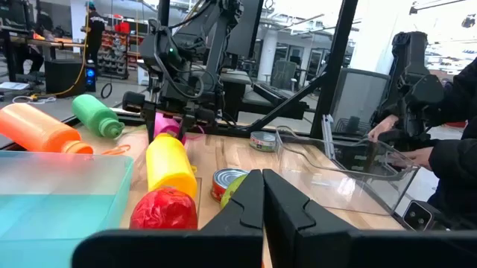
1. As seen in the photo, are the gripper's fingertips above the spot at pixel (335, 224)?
Yes
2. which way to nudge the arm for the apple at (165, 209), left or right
Left
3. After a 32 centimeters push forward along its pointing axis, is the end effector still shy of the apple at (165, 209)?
No
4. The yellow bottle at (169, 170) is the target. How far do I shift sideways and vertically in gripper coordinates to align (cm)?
Left 11.9 centimeters, down 11.7 centimeters
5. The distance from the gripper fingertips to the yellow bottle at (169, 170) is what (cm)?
Approximately 28.4 centimeters
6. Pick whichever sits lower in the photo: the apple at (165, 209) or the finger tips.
The apple at (165, 209)
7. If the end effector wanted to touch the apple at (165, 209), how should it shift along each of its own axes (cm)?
Left 9.7 centimeters, down 11.8 centimeters, forward 13.5 centimeters
